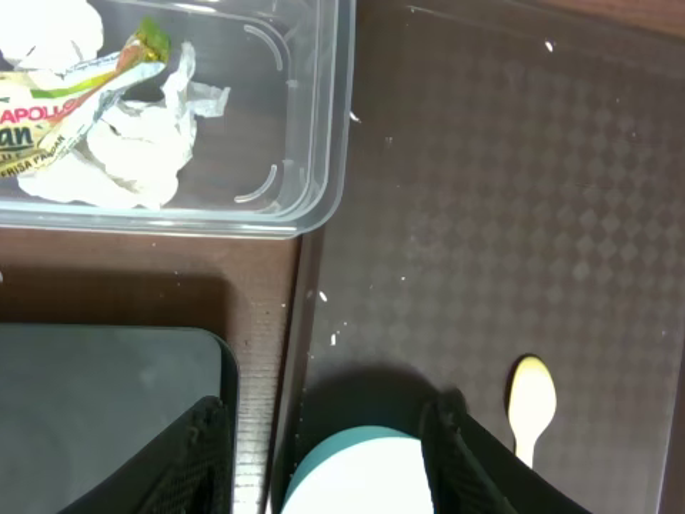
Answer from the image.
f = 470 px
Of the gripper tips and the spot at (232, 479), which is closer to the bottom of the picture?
the spot at (232, 479)

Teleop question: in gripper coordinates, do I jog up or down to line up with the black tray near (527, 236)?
down

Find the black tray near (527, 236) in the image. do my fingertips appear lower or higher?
lower

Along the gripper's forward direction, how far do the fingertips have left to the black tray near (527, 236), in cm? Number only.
21.1

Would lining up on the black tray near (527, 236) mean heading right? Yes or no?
yes

